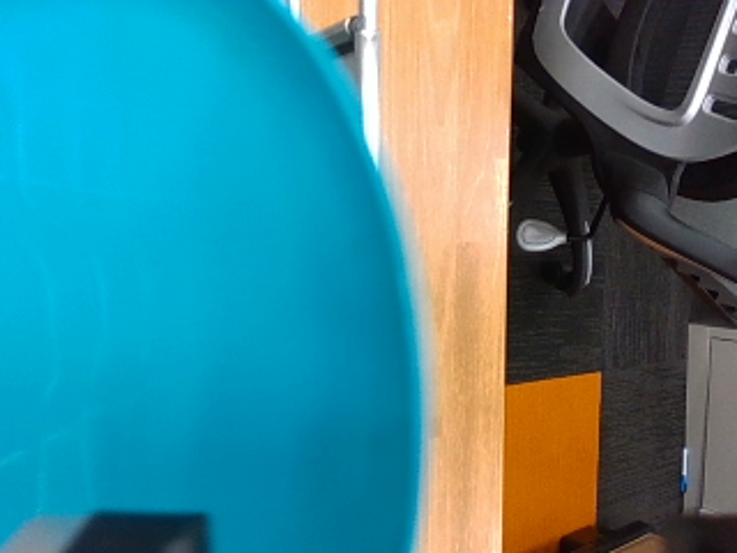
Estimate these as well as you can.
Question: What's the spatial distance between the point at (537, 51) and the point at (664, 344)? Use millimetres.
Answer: 1030

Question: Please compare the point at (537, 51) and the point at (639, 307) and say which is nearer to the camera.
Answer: point at (537, 51)

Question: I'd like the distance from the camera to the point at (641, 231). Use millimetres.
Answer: 787

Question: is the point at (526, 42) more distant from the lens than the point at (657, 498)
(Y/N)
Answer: N

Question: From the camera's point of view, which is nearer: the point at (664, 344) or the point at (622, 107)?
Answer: point at (622, 107)

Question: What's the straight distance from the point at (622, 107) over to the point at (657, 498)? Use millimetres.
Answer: 1239

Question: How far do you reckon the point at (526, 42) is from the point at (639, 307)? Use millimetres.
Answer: 894

